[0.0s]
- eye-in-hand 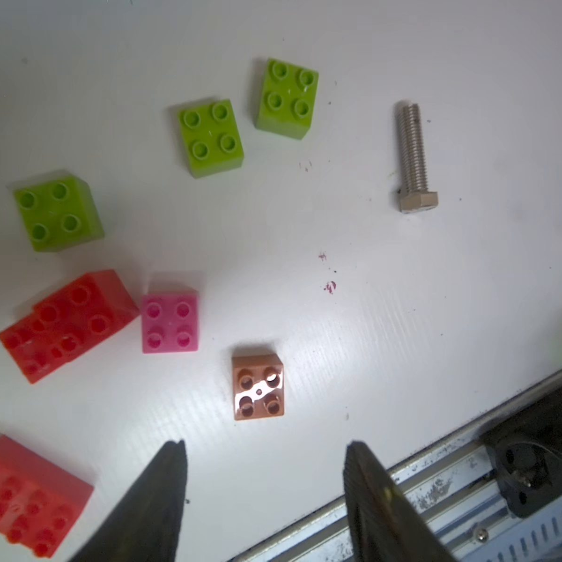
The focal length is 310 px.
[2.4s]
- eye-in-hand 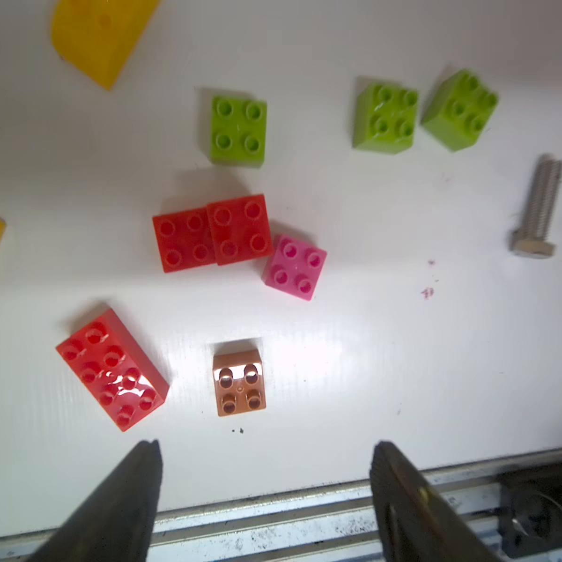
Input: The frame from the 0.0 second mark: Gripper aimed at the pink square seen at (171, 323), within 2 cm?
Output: No
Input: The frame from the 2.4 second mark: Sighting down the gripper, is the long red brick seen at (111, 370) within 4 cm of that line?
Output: No
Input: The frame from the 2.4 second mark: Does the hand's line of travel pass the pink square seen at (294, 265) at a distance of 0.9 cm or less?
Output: No
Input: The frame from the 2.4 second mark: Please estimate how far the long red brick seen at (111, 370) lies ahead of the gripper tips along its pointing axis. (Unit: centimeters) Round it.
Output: About 8 cm along the axis.
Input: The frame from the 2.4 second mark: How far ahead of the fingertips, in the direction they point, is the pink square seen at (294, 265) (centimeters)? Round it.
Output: About 11 cm along the axis.
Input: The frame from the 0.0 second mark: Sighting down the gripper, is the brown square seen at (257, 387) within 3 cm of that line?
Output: No
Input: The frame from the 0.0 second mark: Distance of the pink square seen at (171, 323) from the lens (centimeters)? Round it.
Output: About 18 cm.
